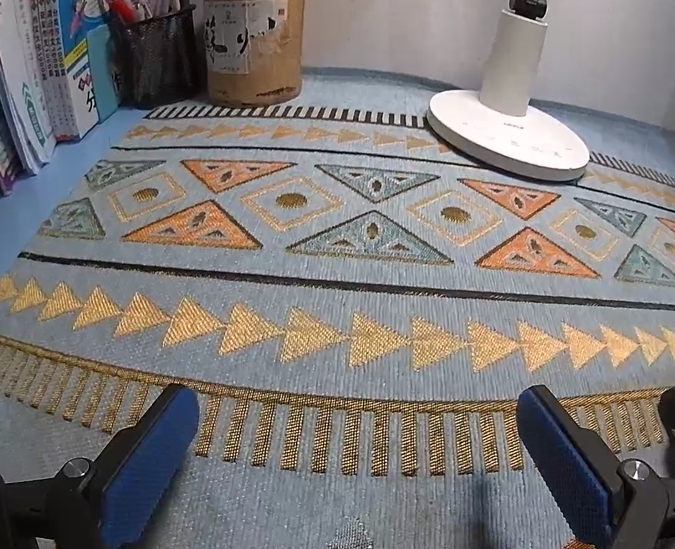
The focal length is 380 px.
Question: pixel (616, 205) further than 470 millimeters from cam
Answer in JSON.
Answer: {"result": false}

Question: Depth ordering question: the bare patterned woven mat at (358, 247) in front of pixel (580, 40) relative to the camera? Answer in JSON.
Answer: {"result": true}

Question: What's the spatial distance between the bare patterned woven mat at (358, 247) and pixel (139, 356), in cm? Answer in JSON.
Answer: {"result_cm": 12.2}

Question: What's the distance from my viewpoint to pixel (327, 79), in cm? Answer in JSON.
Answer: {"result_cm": 37.9}

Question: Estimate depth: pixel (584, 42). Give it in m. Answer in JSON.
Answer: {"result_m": 0.309}

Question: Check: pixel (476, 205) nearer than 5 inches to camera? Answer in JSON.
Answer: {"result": false}

